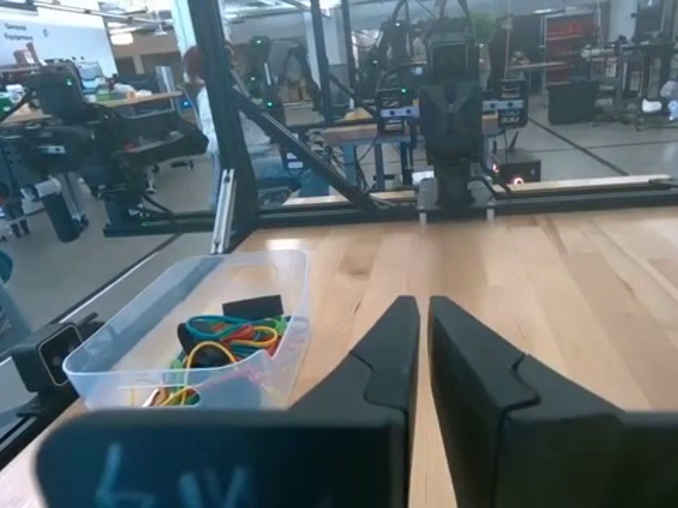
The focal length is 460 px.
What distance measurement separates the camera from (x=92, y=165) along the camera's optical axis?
0.788 metres

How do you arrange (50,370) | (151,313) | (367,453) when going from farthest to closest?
(151,313), (50,370), (367,453)

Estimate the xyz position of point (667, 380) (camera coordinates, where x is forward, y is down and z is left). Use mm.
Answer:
(329, 97, -251)

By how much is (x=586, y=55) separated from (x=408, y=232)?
3.794 metres

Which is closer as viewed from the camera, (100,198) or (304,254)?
(304,254)

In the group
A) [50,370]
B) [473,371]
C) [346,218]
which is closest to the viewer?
[473,371]

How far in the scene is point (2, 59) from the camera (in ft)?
11.533

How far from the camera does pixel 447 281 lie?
536mm

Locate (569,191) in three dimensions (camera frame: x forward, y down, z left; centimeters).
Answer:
(74.3, -10.6, -39.0)

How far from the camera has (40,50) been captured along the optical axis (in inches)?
143.92

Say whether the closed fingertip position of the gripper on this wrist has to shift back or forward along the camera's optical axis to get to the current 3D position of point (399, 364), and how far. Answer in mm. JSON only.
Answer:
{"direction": "back", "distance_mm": 36}

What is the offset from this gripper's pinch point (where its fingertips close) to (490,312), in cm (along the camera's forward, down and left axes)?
(34.9, 4.1, -13.6)

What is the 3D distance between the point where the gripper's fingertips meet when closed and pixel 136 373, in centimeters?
24.6

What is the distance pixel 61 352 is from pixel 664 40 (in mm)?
4566

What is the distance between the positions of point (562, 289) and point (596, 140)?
132.62 inches

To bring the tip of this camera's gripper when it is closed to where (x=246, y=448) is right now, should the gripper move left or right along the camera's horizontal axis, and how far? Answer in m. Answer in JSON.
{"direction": "left", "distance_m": 0.026}

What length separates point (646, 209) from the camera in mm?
678

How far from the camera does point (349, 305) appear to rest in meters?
0.510

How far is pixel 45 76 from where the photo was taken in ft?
2.479

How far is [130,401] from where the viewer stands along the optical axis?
0.311m

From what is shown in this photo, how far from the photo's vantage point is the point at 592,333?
0.398 meters

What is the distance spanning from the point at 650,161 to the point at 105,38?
4.201m

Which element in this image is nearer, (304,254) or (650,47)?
(304,254)

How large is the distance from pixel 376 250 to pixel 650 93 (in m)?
4.073

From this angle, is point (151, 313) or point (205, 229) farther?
point (205, 229)

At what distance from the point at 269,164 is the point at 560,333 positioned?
23.86 inches

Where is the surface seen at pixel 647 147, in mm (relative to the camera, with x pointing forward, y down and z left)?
(3035, -749, -2166)
